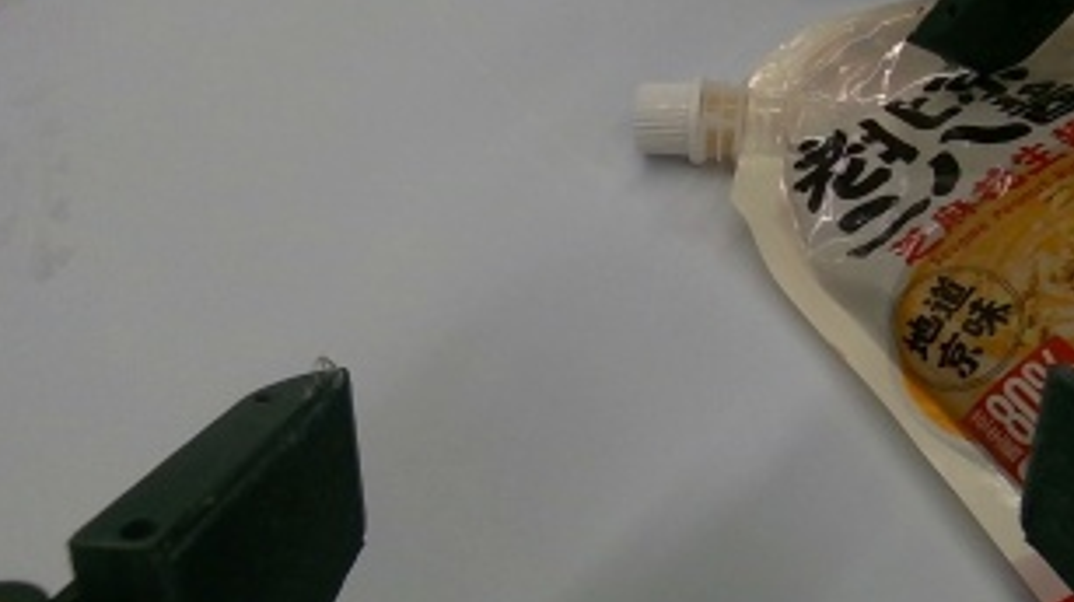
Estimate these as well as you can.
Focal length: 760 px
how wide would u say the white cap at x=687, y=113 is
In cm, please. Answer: 1.7 cm
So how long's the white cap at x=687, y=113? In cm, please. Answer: 2.6 cm
